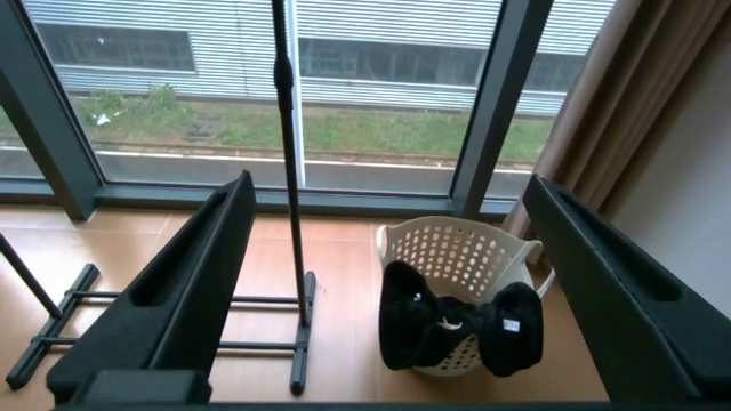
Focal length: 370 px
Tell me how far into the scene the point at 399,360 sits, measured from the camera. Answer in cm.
87.9 cm
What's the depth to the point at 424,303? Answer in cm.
89.7 cm
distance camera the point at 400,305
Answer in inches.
35.7 in
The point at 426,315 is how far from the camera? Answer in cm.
87.7 cm
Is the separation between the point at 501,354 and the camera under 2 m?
yes
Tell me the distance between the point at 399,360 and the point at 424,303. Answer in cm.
14.7 cm
